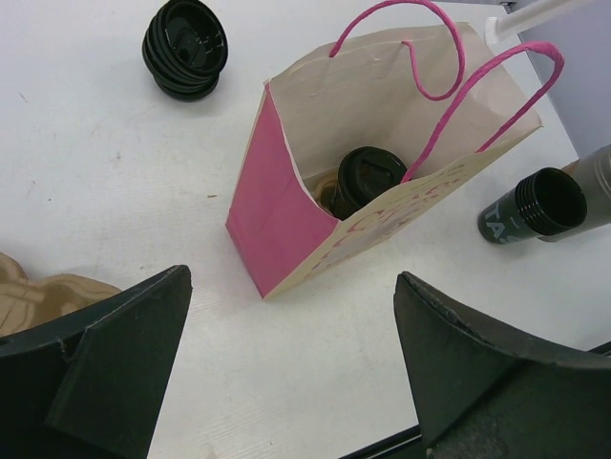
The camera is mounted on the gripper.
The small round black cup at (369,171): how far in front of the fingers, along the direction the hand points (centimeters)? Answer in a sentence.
Measured along the approach axis, the fingertips are short of the small round black cup at (369,171) by 23.9cm.
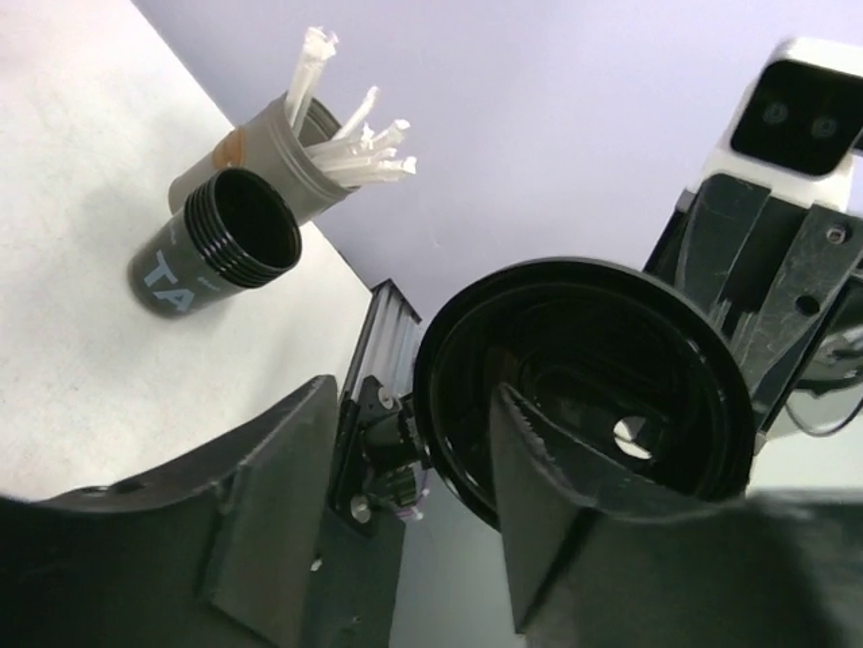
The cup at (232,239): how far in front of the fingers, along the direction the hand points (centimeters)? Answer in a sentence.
Measured along the approach axis, the fingertips are short of the cup at (232,239) by 20.2cm.
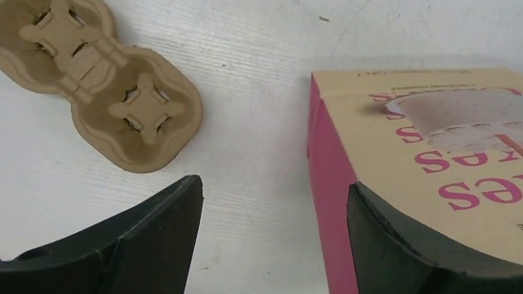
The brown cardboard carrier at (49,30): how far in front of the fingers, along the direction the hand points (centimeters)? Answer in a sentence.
Measured along the approach axis, the fingertips are short of the brown cardboard carrier at (49,30) by 22.9cm.
